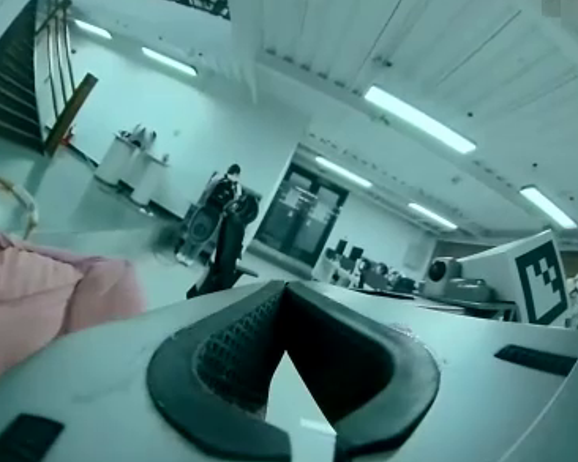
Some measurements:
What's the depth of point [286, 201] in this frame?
493.0cm

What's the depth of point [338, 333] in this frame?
8.6cm

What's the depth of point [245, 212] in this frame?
138.2cm

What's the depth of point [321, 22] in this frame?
163.2cm

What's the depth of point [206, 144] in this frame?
344.8cm

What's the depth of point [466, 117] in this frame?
201.2cm

